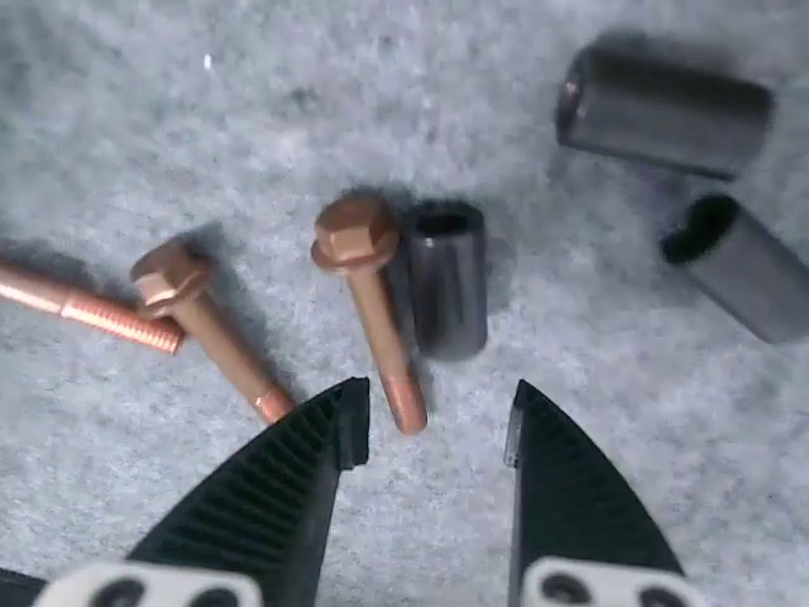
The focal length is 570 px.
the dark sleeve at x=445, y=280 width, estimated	1.7 centimeters.
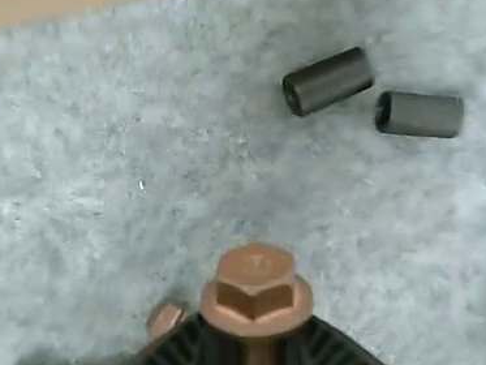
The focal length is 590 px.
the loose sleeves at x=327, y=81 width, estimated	1.8 centimeters.
